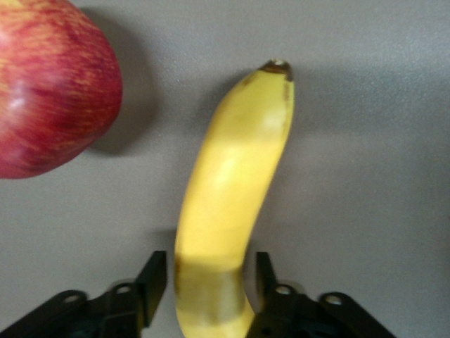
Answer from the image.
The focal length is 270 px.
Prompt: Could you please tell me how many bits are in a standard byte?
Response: A standard byte has eight bits.

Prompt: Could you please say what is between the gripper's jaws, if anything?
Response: A banana is between the gripper's jaws.

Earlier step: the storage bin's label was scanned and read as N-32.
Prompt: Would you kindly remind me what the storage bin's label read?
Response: The storage bin's label read N-32.

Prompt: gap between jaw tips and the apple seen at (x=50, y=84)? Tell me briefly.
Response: About 0.128 m from the apple seen at (x=50, y=84).

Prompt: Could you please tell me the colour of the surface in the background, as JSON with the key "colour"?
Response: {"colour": "grey"}

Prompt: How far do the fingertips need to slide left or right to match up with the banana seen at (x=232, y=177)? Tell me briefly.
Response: About 0.013 m right, I think.

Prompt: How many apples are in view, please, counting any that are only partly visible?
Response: There is one apple in view.

